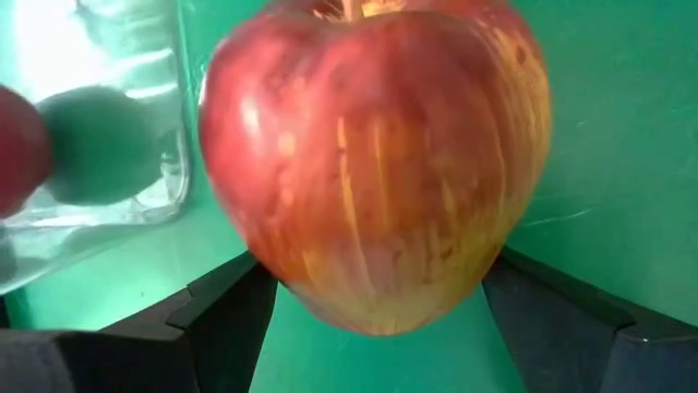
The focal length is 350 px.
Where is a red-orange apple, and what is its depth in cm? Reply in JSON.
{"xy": [371, 164], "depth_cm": 5.9}
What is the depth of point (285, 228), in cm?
6.7
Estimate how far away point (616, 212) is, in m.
0.109
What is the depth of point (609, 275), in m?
0.112
